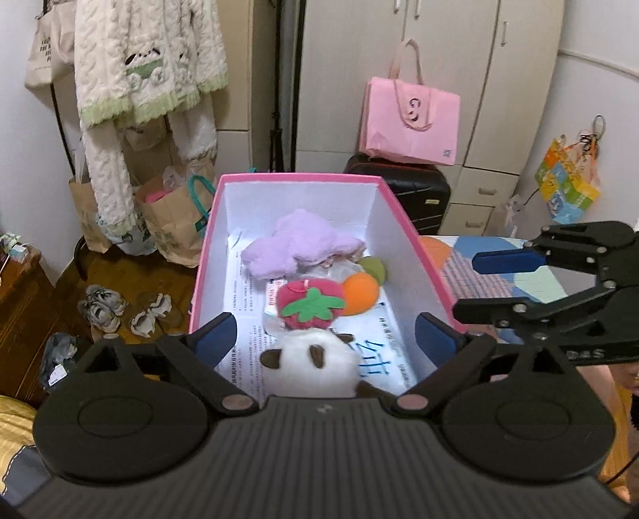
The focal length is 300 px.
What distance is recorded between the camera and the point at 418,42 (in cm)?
77.1

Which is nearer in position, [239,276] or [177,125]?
[239,276]

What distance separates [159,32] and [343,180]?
646 millimetres

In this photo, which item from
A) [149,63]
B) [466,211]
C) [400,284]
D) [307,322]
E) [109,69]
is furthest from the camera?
[466,211]

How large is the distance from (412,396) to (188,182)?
38.37 inches

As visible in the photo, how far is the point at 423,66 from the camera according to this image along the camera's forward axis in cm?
82.8

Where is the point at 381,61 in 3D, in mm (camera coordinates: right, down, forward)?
(188, -601, 820)

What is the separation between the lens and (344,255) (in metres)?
0.332

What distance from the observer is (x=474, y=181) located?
3.726ft

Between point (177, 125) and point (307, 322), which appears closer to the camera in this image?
point (307, 322)

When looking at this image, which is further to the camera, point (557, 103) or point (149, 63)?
point (557, 103)

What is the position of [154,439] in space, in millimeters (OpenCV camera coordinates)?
(-34, 38, 43)

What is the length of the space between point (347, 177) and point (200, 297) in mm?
232

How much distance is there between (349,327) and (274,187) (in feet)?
0.611

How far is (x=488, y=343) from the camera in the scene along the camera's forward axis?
8.1 centimetres

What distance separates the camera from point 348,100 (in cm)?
91.2

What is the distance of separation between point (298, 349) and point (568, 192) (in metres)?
1.002

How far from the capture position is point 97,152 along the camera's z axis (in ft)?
1.791

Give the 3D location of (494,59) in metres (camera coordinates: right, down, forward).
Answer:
(0.620, -0.678, 0.785)

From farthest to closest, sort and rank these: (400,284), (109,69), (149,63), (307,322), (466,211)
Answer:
(466,211), (149,63), (109,69), (400,284), (307,322)

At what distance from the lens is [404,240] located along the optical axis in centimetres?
30.8

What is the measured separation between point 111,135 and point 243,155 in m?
0.622

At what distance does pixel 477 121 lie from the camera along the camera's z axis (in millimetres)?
958
